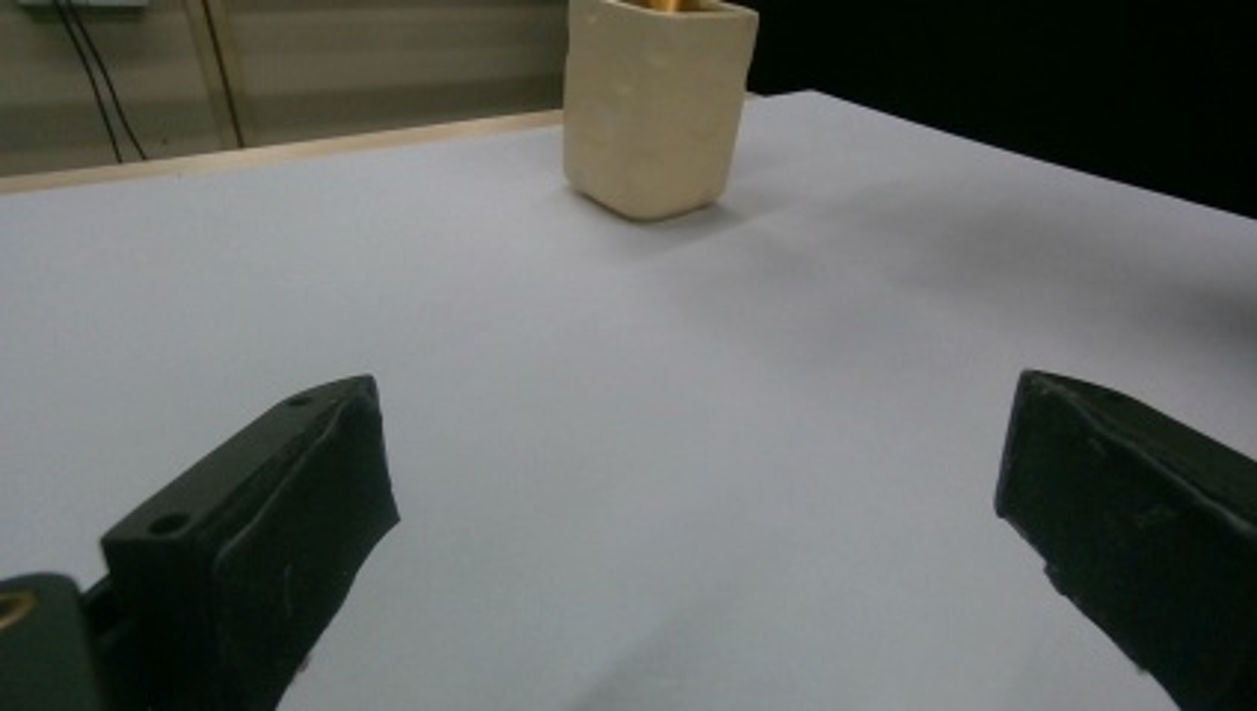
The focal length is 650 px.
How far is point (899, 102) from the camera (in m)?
1.028
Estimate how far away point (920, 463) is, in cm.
22.6
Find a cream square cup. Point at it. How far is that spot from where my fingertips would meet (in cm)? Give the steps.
Where the fingertips would meet: pixel (684, 398), depth ≈ 11.4 cm
Cream square cup: pixel (662, 102), depth ≈ 32.1 cm
Ahead = object depth − fingertip depth = 32.1 − 11.4 = 20.7 cm
Right of the fingertips ≈ 0.7 cm
Down from the fingertips ≈ -13.5 cm
Total distance = √(ahead² + right² + down²) = √(20.7² + 0.7² + (-13.5)²) = 24.7 cm
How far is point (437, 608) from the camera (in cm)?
16.3
